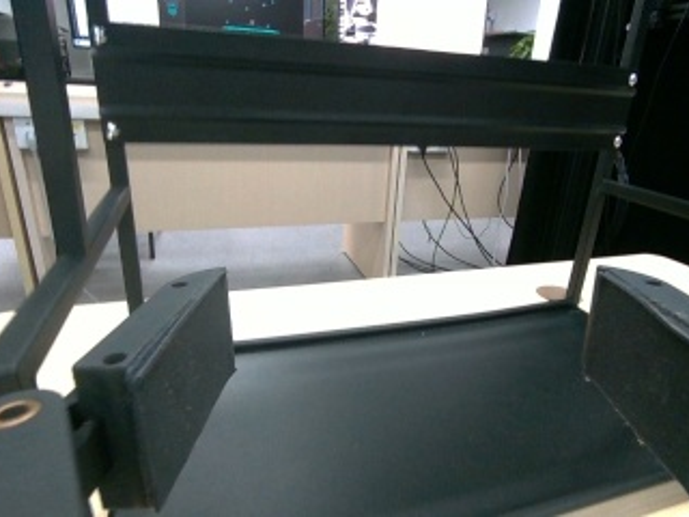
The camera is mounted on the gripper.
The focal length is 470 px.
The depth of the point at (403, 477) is 9.4 in.
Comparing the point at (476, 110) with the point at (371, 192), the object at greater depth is the point at (371, 192).
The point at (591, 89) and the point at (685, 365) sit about 12.2 in from each other.
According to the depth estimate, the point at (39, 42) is 8.0 in from the camera.
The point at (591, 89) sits 12.6 in from the camera.
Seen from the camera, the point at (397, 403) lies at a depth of 11.3 in.
